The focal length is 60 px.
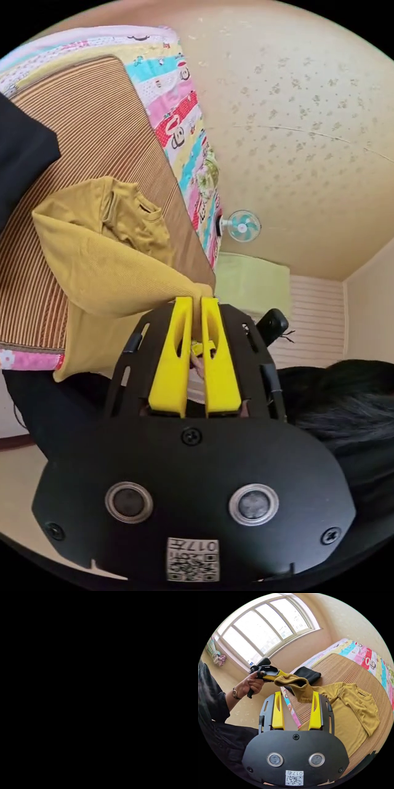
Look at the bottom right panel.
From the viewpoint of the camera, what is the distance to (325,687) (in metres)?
0.390

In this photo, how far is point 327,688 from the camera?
38.8 cm

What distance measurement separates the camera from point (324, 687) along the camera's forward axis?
0.393 meters
